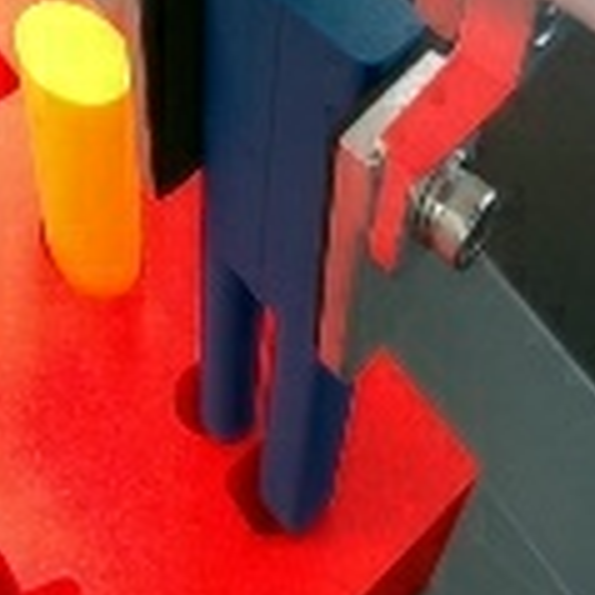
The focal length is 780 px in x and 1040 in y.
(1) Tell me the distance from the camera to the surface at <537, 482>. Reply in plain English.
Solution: I'd estimate 26.3 cm.
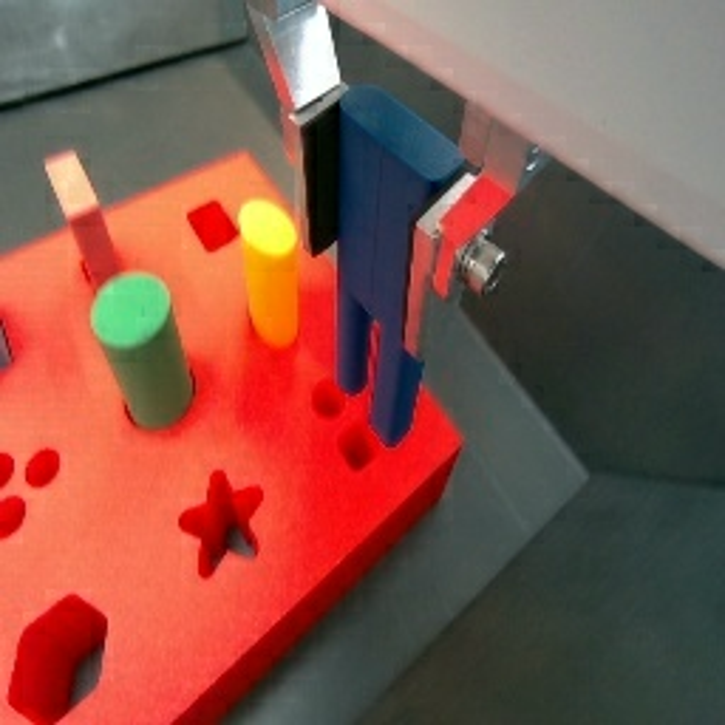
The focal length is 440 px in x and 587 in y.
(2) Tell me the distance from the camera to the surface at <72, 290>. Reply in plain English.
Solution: I'd estimate 25.5 cm.
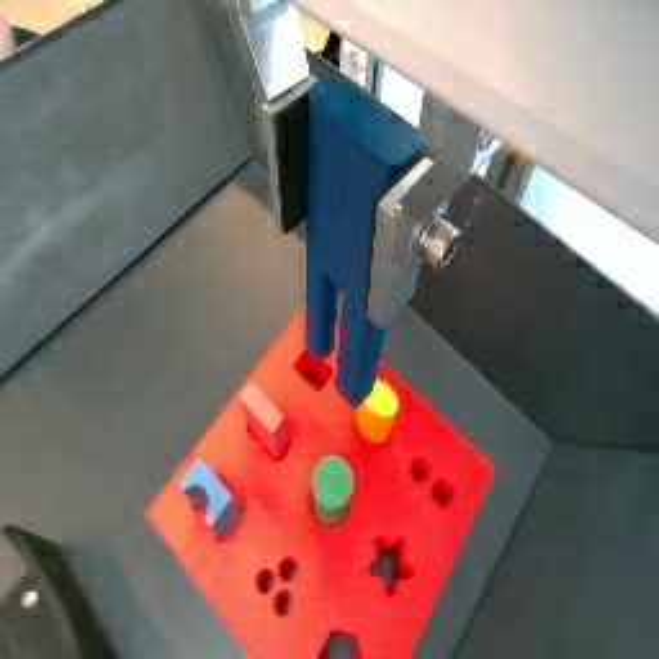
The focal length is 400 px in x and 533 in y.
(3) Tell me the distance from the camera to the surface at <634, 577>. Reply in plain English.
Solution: I'd estimate 31.3 cm.
